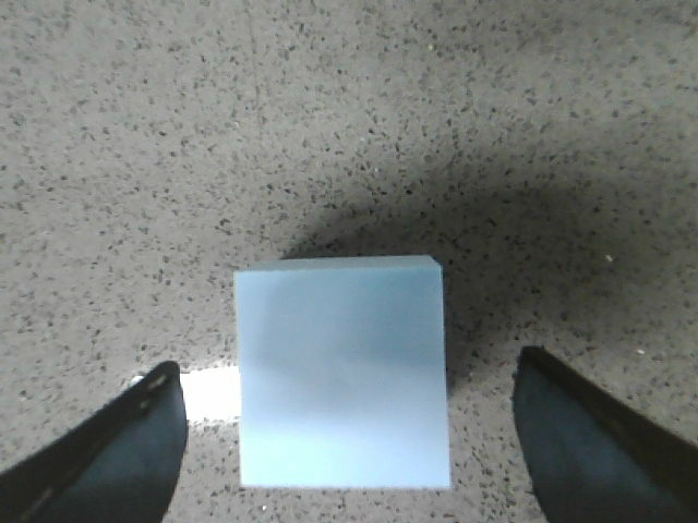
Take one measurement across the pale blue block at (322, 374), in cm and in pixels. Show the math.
Physical size ≈ 5.8 cm
Opposite edges: (241, 377), (444, 371)
Size in the image = √((444 - 241)² + (377 - 371)²) = 203 px
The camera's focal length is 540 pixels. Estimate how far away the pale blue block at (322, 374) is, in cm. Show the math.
Distance = focal length × physical size / size in the image = 540 × 5.8 / 203 = 15.4 cm
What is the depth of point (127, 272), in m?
0.220
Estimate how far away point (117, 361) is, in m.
0.222
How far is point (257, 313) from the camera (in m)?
0.155
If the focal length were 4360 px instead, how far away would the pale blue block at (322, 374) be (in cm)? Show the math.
Distance = focal length × physical size / size in the image = 4360 × 5.8 / 203 = 124.6 cm
